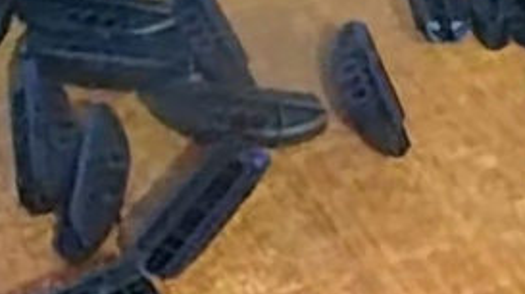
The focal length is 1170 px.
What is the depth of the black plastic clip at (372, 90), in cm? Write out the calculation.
Opposite edges: (340, 25), (398, 159)
True span ≈ 6.2 cm
Span in the image = √((398 - 340)² + (159 - 25)²) = 146 px
Distance from the camera = focal length × true span / span in the image = 1170 × 6.2 / 146 = 49.7 cm
